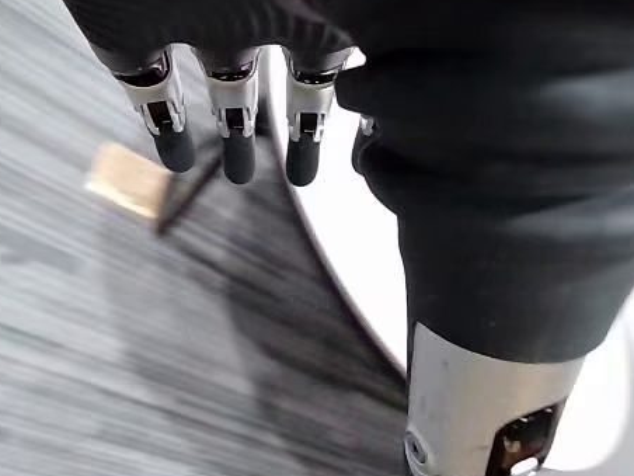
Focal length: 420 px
The z-distance from the camera to the surface at [571, 386] is 9.3 centimetres.
Relative to the camera, the surface at [526, 431] sits at a depth of 9.6 centimetres.
Looking at the surface at [387, 180] and the surface at [578, 129], the one further back is the surface at [387, 180].
When the surface at [476, 350] and the surface at [129, 55] are compared by distance to the camera, the closer is the surface at [476, 350].
From where the picture was taken, the surface at [502, 75] is about 5.9 centimetres away.
